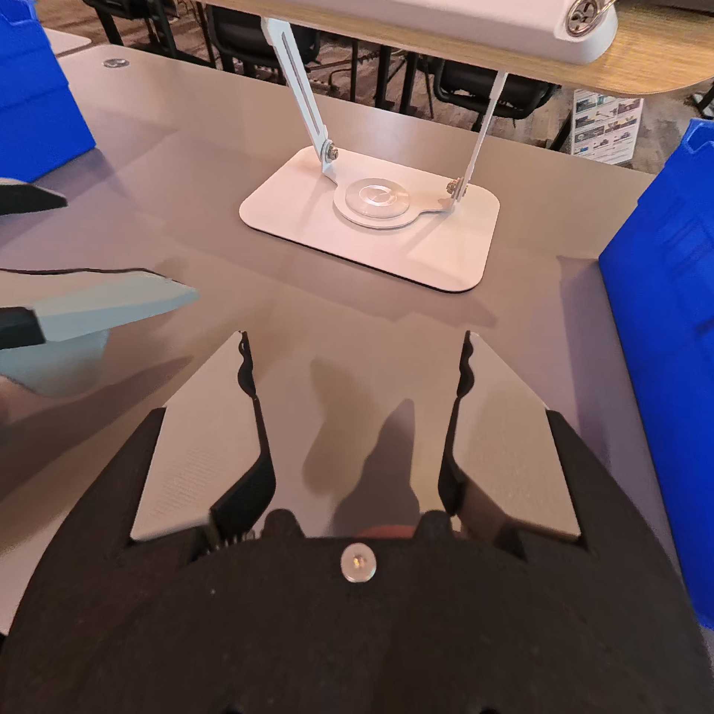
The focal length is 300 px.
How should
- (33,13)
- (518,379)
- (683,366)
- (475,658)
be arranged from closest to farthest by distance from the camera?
(475,658)
(518,379)
(683,366)
(33,13)

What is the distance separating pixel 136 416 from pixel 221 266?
0.421 feet

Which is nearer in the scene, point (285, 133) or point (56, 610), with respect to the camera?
point (56, 610)

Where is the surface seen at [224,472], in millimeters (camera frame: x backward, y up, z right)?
(-68, -26, -30)

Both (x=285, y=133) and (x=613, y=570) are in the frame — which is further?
(x=285, y=133)

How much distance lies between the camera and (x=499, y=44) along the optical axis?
0.421ft

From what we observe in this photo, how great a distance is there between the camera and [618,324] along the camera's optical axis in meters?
0.231

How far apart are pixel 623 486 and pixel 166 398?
270 mm

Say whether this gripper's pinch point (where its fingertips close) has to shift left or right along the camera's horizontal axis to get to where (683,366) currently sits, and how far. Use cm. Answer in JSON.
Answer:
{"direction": "right", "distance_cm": 18.4}

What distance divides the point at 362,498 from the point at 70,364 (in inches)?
5.88

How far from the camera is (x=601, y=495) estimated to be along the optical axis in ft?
0.211

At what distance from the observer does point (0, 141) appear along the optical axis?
24.9 centimetres

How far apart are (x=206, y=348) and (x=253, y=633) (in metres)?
0.185

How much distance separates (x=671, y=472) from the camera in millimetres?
164

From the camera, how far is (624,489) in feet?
0.554

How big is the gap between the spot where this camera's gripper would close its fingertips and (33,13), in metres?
0.378

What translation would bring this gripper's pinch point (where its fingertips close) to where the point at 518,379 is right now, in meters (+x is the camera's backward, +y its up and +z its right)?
(0.054, -0.022, 0.053)

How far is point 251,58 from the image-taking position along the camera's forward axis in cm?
151.9

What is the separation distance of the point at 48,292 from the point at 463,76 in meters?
1.880

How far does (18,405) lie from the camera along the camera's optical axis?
0.171 m

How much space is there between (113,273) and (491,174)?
15.03 inches

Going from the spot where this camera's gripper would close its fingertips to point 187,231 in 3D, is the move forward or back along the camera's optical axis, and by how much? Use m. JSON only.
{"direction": "forward", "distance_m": 0.107}

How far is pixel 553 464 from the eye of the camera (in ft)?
0.232

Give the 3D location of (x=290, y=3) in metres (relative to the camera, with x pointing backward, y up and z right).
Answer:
(-0.147, 0.173, -0.033)

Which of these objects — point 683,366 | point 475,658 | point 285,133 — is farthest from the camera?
point 285,133

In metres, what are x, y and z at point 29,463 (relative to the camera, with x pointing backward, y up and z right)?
(-0.156, -0.055, -0.170)
